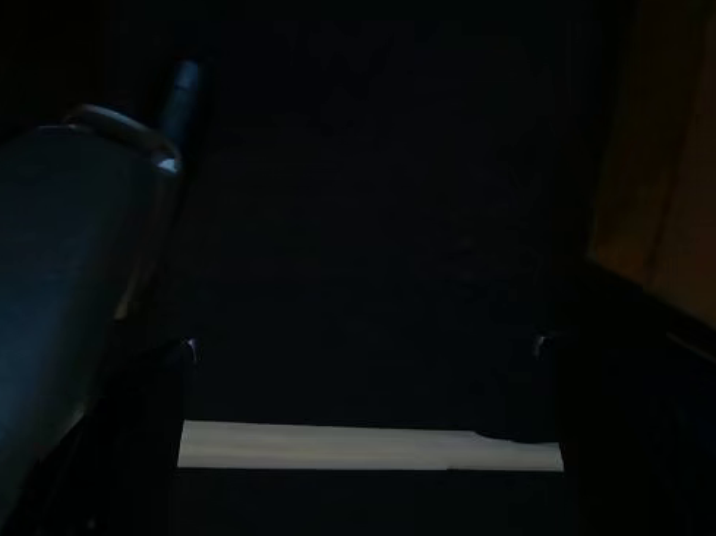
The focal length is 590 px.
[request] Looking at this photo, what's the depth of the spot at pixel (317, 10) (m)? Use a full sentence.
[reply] The spot at pixel (317, 10) lies at roughly 0.557 m from the camera.
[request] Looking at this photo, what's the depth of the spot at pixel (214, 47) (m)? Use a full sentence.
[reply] The spot at pixel (214, 47) lies at roughly 0.543 m from the camera.
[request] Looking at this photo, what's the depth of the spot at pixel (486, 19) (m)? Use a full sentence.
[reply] The spot at pixel (486, 19) lies at roughly 0.601 m from the camera.
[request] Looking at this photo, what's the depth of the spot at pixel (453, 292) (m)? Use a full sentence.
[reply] The spot at pixel (453, 292) lies at roughly 0.657 m from the camera.
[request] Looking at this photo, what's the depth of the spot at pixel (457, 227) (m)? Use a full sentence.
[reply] The spot at pixel (457, 227) lies at roughly 0.643 m from the camera.
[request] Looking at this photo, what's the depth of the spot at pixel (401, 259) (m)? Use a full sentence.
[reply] The spot at pixel (401, 259) lies at roughly 0.633 m from the camera.
